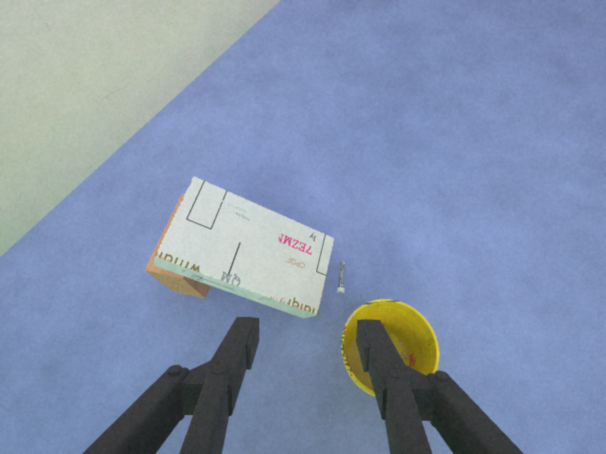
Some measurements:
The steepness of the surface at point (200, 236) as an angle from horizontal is 30°.
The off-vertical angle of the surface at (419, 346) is 5°.
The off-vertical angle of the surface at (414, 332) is 4°.
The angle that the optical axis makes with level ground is 61°.
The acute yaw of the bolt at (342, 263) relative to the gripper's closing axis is 85°.
